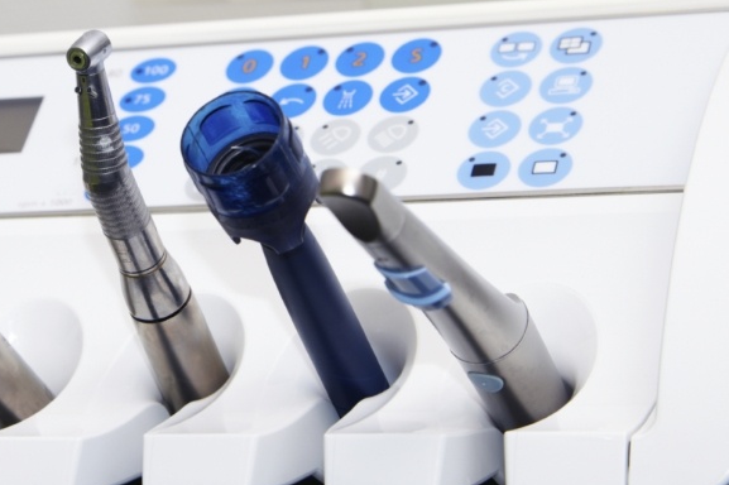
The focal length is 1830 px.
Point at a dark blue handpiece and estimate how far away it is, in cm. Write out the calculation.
Pixel: (274, 217)
Endpoints: (216, 99), (363, 397)
Size in the image = sqrt((363 - 216)^2 + (397 - 99)^2) = 332 px
Physical size: about 10.5 cm
Depth = focal length * physical size / size in the image = 1830 * 10.5 / 332 = 57.9 cm
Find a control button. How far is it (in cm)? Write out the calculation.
Pixel: (506, 89)
Endpoints: (480, 96), (530, 80)
Size in the image = sqrt((530 - 480)^2 + (96 - 80)^2) = 52 px
Physical size: about 2.1 cm
Depth = focal length * physical size / size in the image = 1830 * 2.1 / 52 = 73.9 cm
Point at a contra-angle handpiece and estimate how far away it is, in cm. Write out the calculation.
Pixel: (142, 243)
Endpoints: (73, 46), (195, 398)
Size in the image = sqrt((195 - 73)^2 + (398 - 46)^2) = 373 px
Physical size: about 12.8 cm
Depth = focal length * physical size / size in the image = 1830 * 12.8 / 373 = 62.8 cm
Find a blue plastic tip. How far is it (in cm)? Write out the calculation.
Pixel: (250, 168)
Endpoints: (214, 99), (292, 245)
Size in the image = sqrt((292 - 214)^2 + (245 - 99)^2) = 166 px
Physical size: about 5.2 cm
Depth = focal length * physical size / size in the image = 1830 * 5.2 / 166 = 57.3 cm
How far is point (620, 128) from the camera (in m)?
0.693
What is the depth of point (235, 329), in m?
0.699
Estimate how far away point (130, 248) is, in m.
0.619
